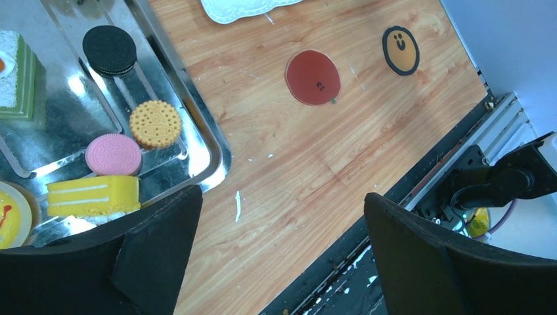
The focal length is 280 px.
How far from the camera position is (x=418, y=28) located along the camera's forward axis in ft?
1.655

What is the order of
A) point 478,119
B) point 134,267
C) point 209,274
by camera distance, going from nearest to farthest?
point 134,267 < point 209,274 < point 478,119

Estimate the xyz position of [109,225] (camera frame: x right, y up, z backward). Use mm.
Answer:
(-56, -21, -90)

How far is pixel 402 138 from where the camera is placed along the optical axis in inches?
17.44

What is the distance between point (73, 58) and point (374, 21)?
1.371 feet

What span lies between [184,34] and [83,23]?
96 mm

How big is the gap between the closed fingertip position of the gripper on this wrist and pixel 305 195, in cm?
21.0

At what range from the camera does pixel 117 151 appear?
10.50 inches

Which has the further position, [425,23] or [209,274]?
[425,23]

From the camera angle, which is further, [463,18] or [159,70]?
[463,18]

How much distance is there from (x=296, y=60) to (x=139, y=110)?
0.682 ft

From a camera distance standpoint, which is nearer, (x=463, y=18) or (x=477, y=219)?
(x=477, y=219)

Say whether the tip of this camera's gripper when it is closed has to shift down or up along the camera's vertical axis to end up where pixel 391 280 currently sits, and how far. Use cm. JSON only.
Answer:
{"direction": "down", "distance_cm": 2.8}

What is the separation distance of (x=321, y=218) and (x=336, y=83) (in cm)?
19.1

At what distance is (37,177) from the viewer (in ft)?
0.809

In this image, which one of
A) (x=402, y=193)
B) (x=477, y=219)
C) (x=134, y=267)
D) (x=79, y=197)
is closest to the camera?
(x=134, y=267)

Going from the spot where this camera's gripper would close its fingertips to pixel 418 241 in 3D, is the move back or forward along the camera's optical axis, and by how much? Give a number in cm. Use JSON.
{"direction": "back", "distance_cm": 6.1}

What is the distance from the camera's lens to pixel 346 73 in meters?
0.415

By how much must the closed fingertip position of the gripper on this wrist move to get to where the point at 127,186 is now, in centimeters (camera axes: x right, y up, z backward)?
(-13.4, -0.4, -9.4)

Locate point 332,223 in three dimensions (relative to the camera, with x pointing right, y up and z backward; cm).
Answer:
(6.3, -8.1, -36.6)

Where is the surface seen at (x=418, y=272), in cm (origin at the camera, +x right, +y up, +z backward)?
(4.2, -3.5, -8.8)

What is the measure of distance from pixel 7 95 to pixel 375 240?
28.4 centimetres

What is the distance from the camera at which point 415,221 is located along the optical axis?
0.100 metres

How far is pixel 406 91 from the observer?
0.464 meters

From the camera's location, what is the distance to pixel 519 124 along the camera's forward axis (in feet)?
1.974

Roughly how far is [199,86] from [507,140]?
23.98 inches

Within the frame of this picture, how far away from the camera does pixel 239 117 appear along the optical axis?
1.097 ft
